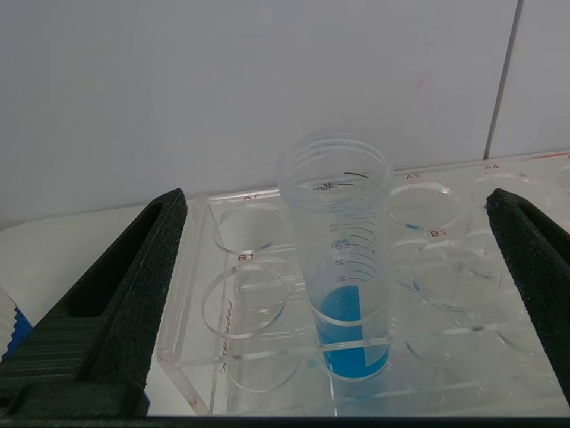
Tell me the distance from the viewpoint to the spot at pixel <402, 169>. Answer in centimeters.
About 29.9cm from the camera.
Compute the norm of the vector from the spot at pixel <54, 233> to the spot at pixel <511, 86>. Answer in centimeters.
My estimate is 35.5cm.
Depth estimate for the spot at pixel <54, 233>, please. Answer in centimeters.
Approximately 30.7cm.
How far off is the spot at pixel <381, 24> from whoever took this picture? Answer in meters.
Roughly 0.226m.
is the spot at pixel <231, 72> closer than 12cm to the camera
nope
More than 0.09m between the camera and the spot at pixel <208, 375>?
yep
